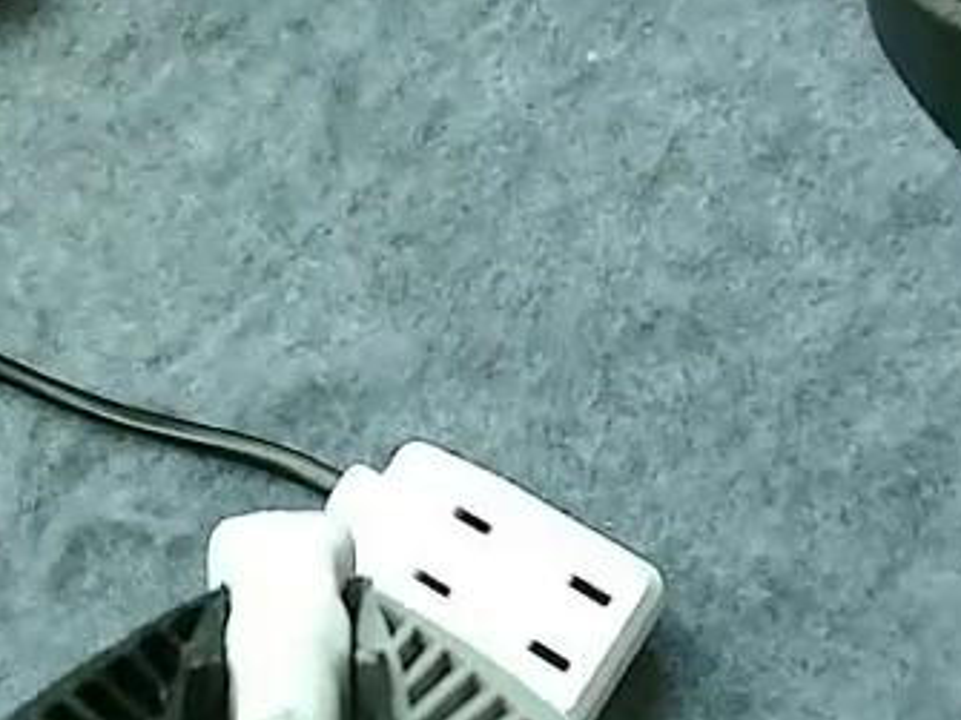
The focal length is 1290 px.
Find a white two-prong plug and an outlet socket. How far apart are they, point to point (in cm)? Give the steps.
White two-prong plug: pixel (279, 649), depth ~ 12.1 cm
Outlet socket: pixel (520, 575), depth ~ 20.8 cm
Difference in the image plane ~ 3.7 cm
Depth difference = 20.8 - 12.1 = 8.7 cm
Straight-line distance = sqrt(difference in the image plane**2 + depth difference**2) = sqrt(3.7**2 + 8.7**2) = 9.5 cm
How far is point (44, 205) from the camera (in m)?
0.262
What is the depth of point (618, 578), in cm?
20.4
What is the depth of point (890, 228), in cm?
23.4
